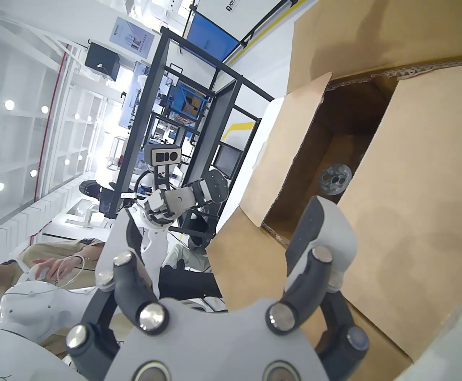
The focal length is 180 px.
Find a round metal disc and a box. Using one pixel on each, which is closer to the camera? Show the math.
Round metal disc: pixel (336, 178), depth ≈ 29.5 cm
Box: pixel (373, 101), depth ≈ 22.4 cm
Comparison: 22.4 < 29.5
Closer: box
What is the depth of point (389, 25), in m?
0.152
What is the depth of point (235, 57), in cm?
277.1
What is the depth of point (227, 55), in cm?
274.6
